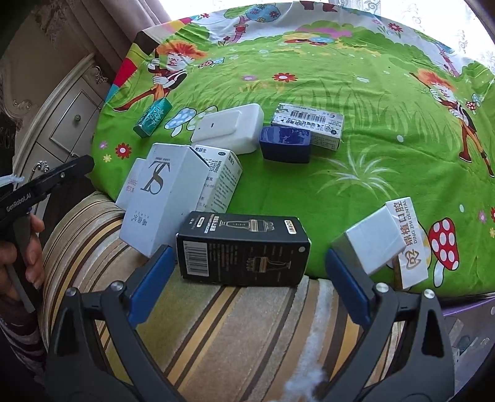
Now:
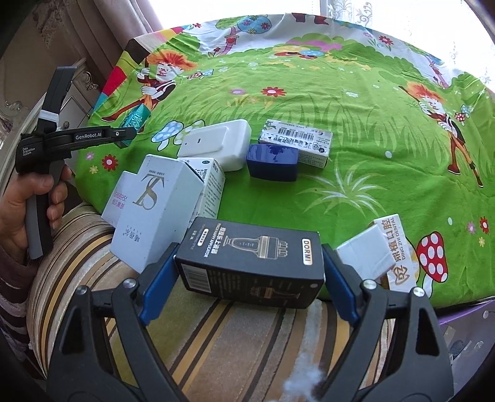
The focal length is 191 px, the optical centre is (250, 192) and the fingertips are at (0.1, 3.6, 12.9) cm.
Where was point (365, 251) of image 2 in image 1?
[375, 233]
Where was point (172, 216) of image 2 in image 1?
[178, 199]
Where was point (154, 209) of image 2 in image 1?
[161, 193]
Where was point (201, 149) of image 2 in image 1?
[215, 133]
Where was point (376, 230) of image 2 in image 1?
[385, 213]
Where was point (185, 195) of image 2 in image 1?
[191, 180]
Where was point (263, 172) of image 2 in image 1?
[276, 154]
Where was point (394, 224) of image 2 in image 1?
[406, 206]
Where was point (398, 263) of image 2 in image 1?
[409, 247]
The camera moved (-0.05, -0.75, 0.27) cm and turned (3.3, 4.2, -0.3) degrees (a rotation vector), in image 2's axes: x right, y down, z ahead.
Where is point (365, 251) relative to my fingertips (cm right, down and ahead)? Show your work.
Same point in image 1: (375, 233)
Lens distortion: too large to triangulate
Estimated depth ~ 10.6 cm
Right of the camera ~ 7.7 cm
Down from the camera ~ 3.9 cm
From the fingertips = (right, down, depth) - fingertips = (7.7, 3.9, 10.6) - (0.1, 3.6, 12.9) = (7.6, 0.3, -2.3) cm
Would the fingertips close on that exact spot? no
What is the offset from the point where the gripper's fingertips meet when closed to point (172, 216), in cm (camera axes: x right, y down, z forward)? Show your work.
Same point in image 1: (178, 199)
Lens distortion: too large to triangulate
Estimated depth ~ 12.3 cm
Right of the camera ~ -5.4 cm
Down from the camera ~ 1.7 cm
From the fingertips = (right, down, depth) - fingertips = (-5.4, 1.7, 12.3) - (0.1, 3.6, 12.9) = (-5.5, -1.9, -0.6) cm
Would the fingertips close on that exact spot? no
